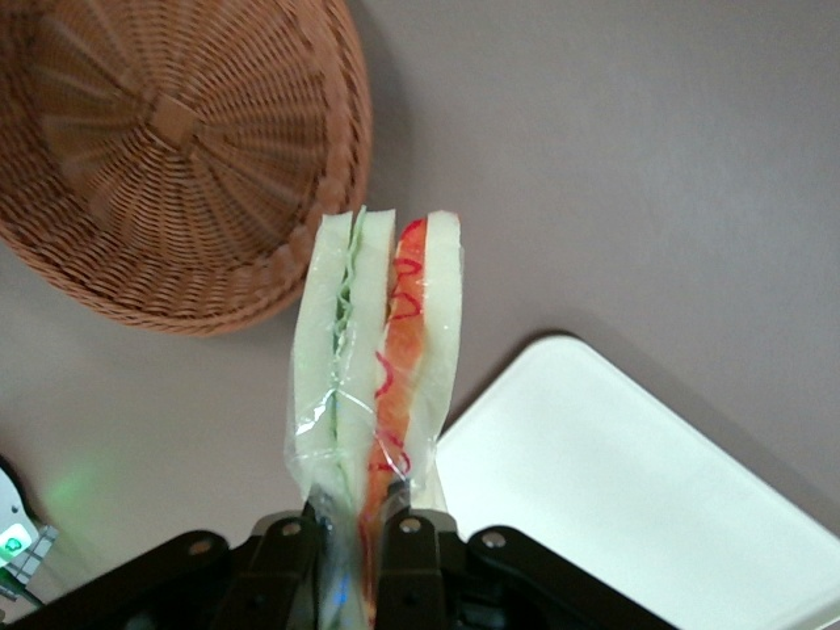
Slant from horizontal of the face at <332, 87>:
58 deg
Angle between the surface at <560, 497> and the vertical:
89 deg
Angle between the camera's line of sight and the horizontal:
67 deg
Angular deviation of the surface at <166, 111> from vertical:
89 deg
